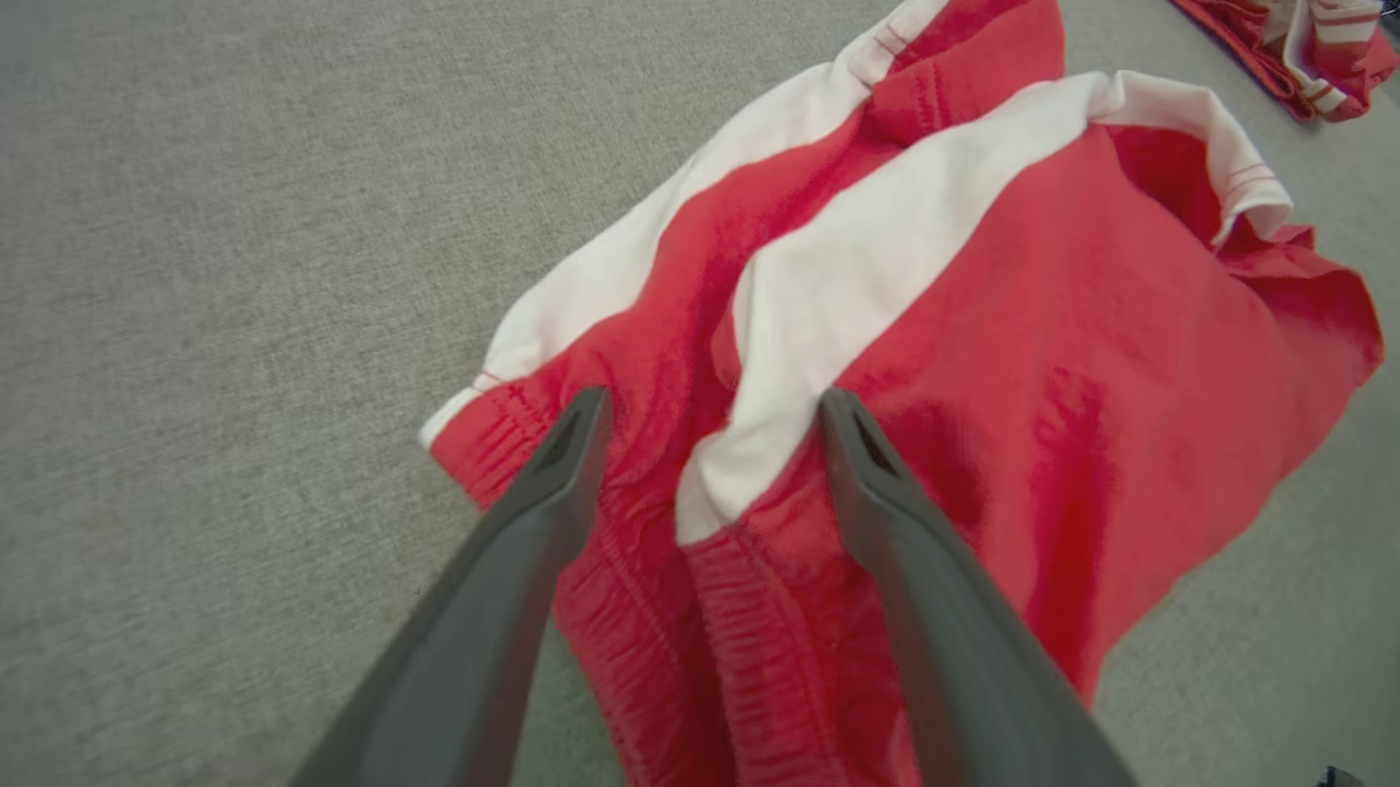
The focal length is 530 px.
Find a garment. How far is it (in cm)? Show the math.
Location: (975, 236)
Endpoints: (697, 152), (1100, 663)
Apparent size = sqrt((1100 - 697)^2 + (663 - 152)^2) = 651 px
True size ≈ 15.2 cm
Distance = focal length * true size / apparent size = 530 * 15.2 / 651 = 12.4 cm
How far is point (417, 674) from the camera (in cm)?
5.6
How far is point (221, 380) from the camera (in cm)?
11.1
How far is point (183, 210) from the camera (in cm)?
12.4
